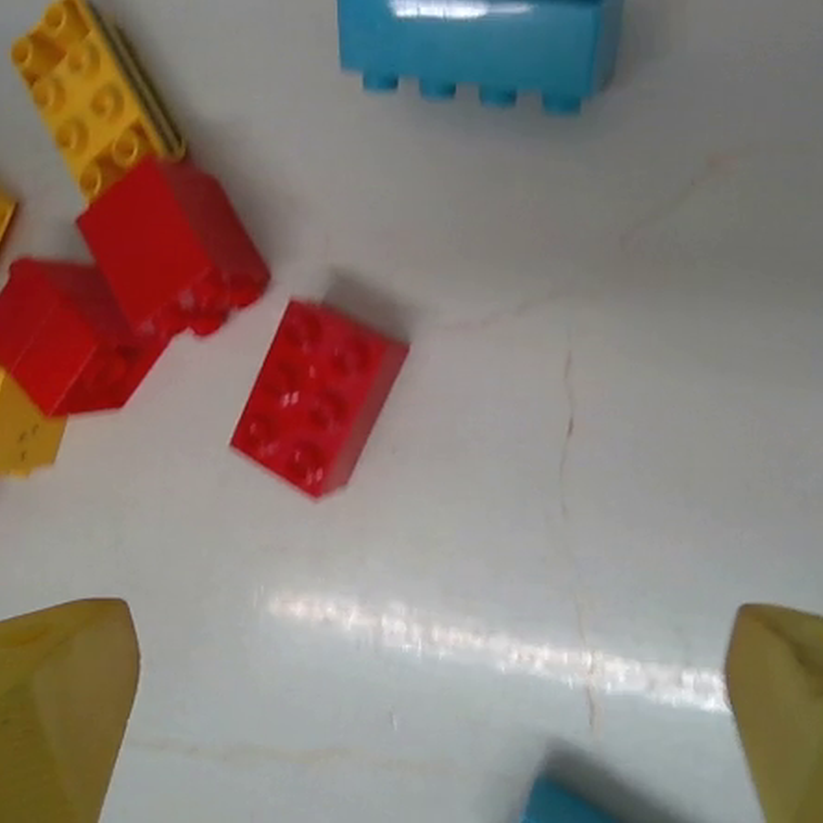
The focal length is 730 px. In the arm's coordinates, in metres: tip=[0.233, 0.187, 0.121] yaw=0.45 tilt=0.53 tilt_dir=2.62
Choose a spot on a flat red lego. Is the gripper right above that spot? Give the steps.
Flat red lego: at (317, 393)
Going straight down, the gripper lands at: (559, 488)
Offset right in the image ~ -0.063 m
Offset up in the image ~ 0.025 m
Image right, in the arm's axes = (cos(yaw), sin(yaw)) = (cos(0.45), sin(0.45)) = (0.900, 0.435)
Image up, in the arm's axes = (-sin(yaw), cos(yaw)) = (-0.435, 0.900)
Move = offset right * image right + offset up * image up = -0.063 * (0.900, 0.435) + 0.025 * (-0.435, 0.900) = (-0.068, -0.005) m
Target = tip + move = (0.233, 0.187) + (-0.068, -0.005) = (0.165, 0.182) m
Length of the move = sqrt((-0.068)**2 + (-0.005)**2) = 0.068 m
Lined up (within 0.02 m)? 0.068 >= 0.02, so no
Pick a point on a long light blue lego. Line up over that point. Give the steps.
Long light blue lego: at (479, 37)
Going straight down, the gripper lands at: (559, 488)
Offset right in the image ~ -0.014 m
Offset up in the image ~ 0.108 m
Image right, in the arm's axes = (cos(yaw), sin(yaw)) = (cos(0.45), sin(0.45)) = (0.900, 0.435)
Image up, in the arm's axes = (-sin(yaw), cos(yaw)) = (-0.435, 0.900)
Move = offset right * image right + offset up * image up = -0.014 * (0.900, 0.435) + 0.108 * (-0.435, 0.900) = (-0.060, 0.091) m
Target = tip + move = (0.233, 0.187) + (-0.060, 0.091) = (0.173, 0.278) m
Length of the move = sqrt((-0.060)**2 + 0.091**2) = 0.109 m
Lined up before moving (within 0.02 m)? 0.109 >= 0.02, so no
